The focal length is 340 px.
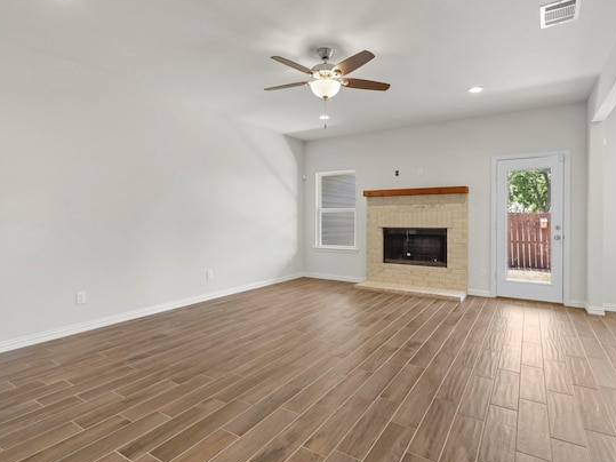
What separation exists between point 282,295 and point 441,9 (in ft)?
13.2

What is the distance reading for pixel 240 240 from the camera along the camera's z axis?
5.49 metres

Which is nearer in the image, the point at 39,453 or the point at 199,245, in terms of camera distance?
the point at 39,453

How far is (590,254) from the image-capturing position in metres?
4.03

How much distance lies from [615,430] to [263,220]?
16.3 feet

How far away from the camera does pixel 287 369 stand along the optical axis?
264 centimetres

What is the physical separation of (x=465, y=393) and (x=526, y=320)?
6.99 feet

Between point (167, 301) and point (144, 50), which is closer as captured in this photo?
point (144, 50)

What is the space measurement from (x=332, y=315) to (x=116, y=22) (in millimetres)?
3517

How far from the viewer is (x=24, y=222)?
10.4 feet

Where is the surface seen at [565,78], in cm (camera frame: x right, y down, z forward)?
(283, -168, 359)

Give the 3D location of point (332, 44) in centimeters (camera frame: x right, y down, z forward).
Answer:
(22, -164, 293)

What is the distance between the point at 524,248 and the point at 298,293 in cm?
336

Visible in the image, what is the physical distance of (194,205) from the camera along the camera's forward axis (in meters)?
4.76

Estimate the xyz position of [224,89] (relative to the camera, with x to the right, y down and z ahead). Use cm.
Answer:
(-100, -171, 409)

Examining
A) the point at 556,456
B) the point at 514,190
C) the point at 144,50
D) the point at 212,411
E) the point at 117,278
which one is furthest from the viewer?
the point at 514,190

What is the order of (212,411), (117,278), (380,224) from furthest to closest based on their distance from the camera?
(380,224)
(117,278)
(212,411)

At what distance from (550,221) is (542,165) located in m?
0.79

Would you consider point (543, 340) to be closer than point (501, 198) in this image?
Yes

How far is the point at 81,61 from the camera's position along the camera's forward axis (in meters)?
3.39

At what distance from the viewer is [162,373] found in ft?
8.60

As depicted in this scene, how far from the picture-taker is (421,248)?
5630mm

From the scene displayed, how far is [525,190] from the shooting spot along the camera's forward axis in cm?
470
